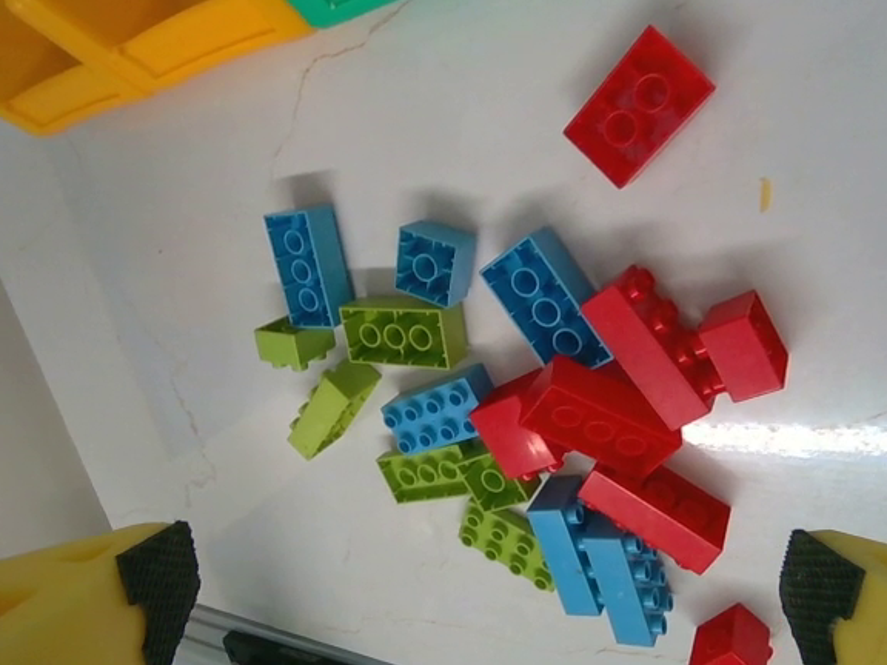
> To get the blue brick at (304,237) onto the red lego at (656,88), is the required image direction down or up?
up
> To end up at the red lego at (656,88), does the blue brick at (304,237) have to move farther from the camera or closer to it?
closer
> Can you confirm whether the blue brick at (304,237) is wider than 26 millimetres?
yes
> At a 60 millimetres opening, is the red lego at (656,88) narrow enough for the gripper fingers?
yes
> In this wrist photo, which way must the blue brick at (304,237) be shifted sideways to sit at the horizontal centre?
right
> The red lego at (656,88) is where the blue brick at (304,237) has to end up. Which way does it move, left or right?
right
